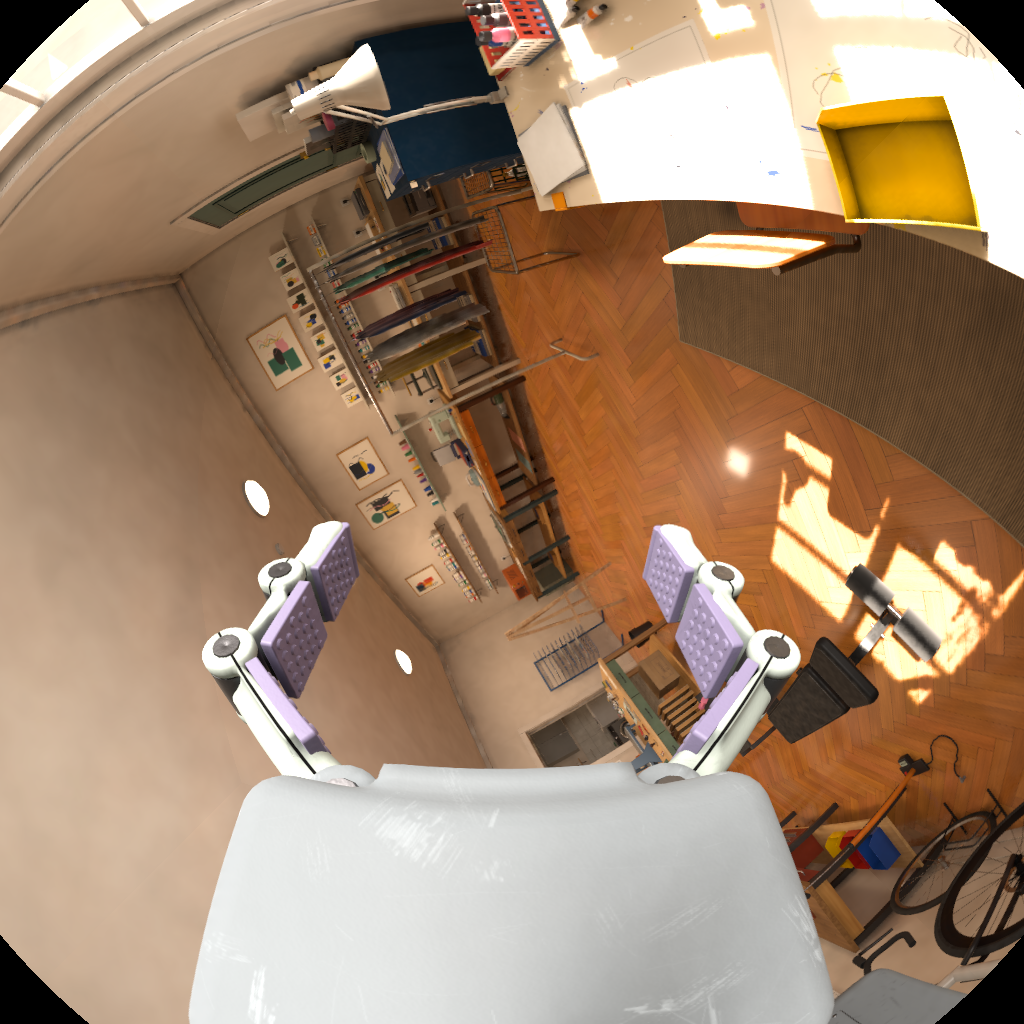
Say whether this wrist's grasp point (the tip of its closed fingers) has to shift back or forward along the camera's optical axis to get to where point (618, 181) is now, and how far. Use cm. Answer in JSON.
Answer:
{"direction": "forward", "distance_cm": 52.2}

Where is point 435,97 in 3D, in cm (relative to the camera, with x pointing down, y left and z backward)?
(-140.7, 26.0, -81.5)

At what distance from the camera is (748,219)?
0.629m

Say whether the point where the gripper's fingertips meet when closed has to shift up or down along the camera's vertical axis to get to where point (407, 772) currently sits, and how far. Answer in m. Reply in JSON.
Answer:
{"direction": "down", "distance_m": 0.024}

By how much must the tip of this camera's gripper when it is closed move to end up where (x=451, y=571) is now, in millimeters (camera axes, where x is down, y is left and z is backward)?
(941, 967, -6187)

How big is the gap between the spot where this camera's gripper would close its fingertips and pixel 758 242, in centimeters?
72.9

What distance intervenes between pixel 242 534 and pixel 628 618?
467.4cm

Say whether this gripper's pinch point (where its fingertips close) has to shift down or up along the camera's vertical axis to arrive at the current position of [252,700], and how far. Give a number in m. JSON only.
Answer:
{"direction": "down", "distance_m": 0.028}

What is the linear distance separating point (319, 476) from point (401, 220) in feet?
10.195

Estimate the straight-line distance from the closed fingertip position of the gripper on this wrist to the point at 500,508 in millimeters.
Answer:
4954

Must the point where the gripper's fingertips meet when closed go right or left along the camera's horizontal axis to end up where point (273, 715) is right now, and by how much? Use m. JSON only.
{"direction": "left", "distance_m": 0.044}

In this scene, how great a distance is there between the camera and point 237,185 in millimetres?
1413

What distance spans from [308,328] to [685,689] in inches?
206.75

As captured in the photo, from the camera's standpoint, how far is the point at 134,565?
1284 millimetres

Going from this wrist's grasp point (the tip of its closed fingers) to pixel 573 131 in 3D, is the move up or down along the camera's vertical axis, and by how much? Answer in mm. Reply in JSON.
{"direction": "up", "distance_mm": 922}

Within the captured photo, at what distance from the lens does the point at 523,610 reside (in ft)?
23.996

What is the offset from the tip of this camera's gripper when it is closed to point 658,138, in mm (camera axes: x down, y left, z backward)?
(-730, -284, -352)

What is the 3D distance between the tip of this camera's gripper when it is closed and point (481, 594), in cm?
697.7

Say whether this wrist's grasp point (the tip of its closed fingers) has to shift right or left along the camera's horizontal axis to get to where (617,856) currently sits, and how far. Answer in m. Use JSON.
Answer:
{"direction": "right", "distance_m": 0.016}

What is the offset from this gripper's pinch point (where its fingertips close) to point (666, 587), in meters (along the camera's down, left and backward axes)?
(0.011, -0.054, 0.017)
